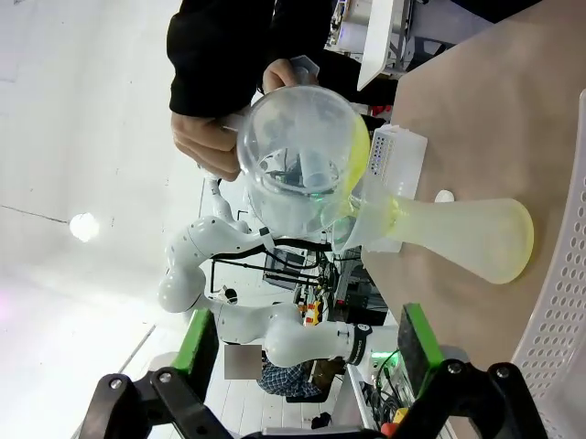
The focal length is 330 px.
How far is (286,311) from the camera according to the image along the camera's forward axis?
94.5cm

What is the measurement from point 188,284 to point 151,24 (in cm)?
492.4

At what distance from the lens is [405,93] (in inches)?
33.98

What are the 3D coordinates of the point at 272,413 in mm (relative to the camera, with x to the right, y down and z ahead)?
(-215, 1806, 2816)

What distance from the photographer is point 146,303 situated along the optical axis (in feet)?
14.724

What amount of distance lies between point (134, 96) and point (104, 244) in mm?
2420

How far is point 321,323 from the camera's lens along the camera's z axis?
0.912 meters

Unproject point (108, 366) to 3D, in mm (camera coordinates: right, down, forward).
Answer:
(-1989, 1512, 2933)

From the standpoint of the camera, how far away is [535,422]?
0.062m

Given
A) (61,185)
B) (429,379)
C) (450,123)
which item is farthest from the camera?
(61,185)

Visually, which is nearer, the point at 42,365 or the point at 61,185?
the point at 42,365

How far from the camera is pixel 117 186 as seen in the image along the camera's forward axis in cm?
463.5

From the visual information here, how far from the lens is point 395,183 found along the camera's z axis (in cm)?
68.8

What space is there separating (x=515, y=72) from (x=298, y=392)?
8.517 feet

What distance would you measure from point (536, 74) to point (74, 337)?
433.2 cm

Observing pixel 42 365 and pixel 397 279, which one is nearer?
pixel 397 279

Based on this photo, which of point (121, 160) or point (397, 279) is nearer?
point (397, 279)

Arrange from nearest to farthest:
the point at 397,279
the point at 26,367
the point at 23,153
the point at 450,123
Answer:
the point at 450,123 → the point at 397,279 → the point at 26,367 → the point at 23,153

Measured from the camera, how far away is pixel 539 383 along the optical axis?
0.216m

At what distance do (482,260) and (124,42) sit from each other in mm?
5480

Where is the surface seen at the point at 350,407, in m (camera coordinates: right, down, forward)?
(0.199, 0.658, 1.061)

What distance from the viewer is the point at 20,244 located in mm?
4074

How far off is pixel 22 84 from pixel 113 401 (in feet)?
19.040
